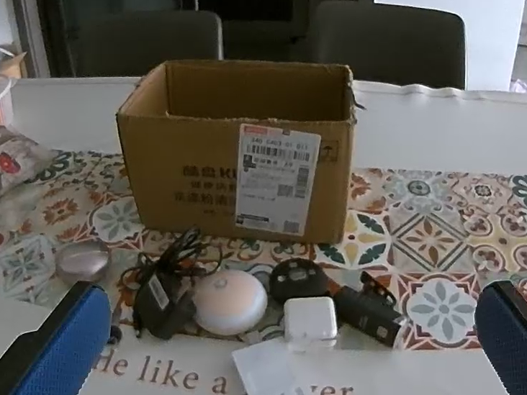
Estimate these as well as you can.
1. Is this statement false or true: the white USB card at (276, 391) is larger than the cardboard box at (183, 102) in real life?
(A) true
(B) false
B
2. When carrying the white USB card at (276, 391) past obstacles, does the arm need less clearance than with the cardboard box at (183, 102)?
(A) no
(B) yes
B
